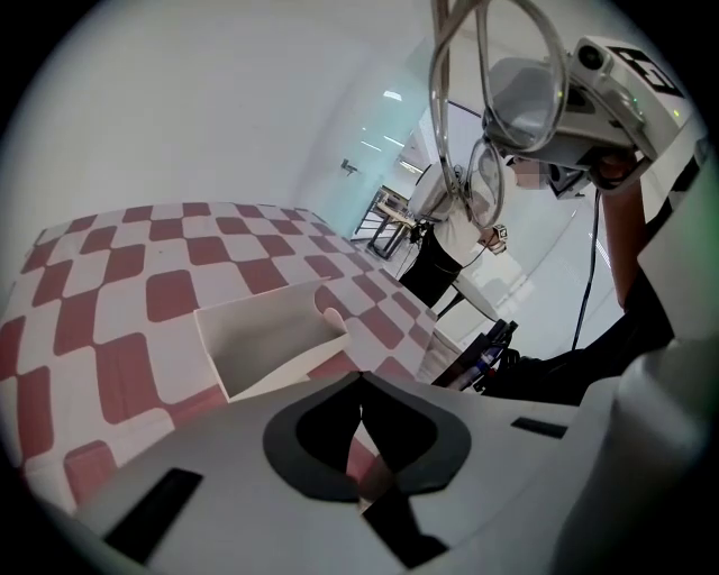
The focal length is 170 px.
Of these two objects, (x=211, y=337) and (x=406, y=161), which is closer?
(x=211, y=337)

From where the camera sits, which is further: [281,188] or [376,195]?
[376,195]

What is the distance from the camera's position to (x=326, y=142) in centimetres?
99.4

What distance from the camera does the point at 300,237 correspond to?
0.416 m

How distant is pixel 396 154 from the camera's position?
1.651 meters

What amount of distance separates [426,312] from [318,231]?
15.64 inches

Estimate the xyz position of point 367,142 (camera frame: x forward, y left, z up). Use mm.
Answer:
(1250, -81, 1323)

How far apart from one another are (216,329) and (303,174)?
51.77 inches

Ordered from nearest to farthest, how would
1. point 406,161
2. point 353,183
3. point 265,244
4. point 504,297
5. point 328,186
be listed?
1. point 265,244
2. point 328,186
3. point 353,183
4. point 504,297
5. point 406,161

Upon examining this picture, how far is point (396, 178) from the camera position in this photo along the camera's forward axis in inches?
142.43

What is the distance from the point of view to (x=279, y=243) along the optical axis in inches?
13.73

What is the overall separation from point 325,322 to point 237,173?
1.051m

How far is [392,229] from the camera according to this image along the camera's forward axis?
354.4 centimetres

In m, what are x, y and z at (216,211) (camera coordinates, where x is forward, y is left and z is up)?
(0.316, 0.343, 0.185)

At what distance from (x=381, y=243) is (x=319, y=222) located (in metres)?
3.057

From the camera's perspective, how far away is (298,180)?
1.080 meters

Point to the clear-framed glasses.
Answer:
(495, 112)

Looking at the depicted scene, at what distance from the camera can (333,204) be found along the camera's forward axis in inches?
61.02
